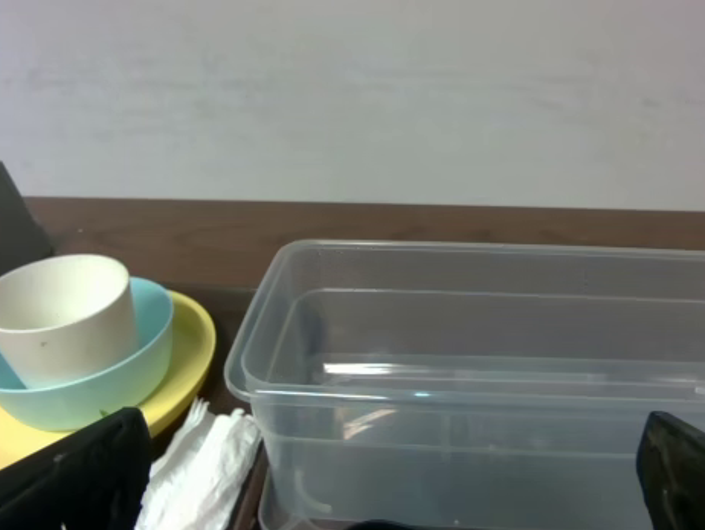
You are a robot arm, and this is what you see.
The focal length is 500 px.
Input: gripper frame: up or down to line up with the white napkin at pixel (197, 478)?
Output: down
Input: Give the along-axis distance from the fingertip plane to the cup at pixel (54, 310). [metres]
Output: 0.212 metres
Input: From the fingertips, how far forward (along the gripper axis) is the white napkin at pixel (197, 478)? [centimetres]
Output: 11.2 centimetres
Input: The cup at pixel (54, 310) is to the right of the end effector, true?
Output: no
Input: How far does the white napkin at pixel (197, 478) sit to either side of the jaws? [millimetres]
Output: left 97 millimetres
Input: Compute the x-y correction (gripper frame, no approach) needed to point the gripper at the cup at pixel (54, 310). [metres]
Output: left 0.222 metres / down 0.087 metres
